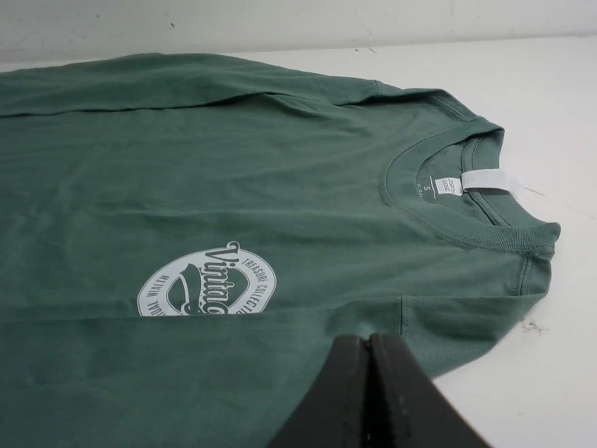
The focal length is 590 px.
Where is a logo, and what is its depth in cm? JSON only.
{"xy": [216, 281], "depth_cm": 36.5}
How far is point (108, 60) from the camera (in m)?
0.621
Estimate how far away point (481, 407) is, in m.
0.281
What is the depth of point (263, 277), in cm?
36.8
